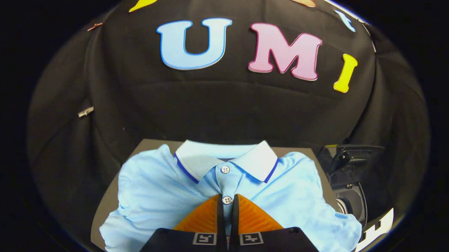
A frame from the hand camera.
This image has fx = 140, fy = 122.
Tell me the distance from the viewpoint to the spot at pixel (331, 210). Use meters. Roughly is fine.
approx. 0.10 meters
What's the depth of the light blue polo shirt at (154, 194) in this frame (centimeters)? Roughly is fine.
approx. 13 centimeters
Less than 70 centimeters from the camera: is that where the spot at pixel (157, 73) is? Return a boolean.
true
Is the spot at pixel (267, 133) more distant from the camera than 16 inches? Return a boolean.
true
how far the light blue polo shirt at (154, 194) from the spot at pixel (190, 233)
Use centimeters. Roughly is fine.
approx. 10 centimeters
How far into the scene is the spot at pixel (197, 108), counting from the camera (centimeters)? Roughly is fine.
approx. 68 centimeters
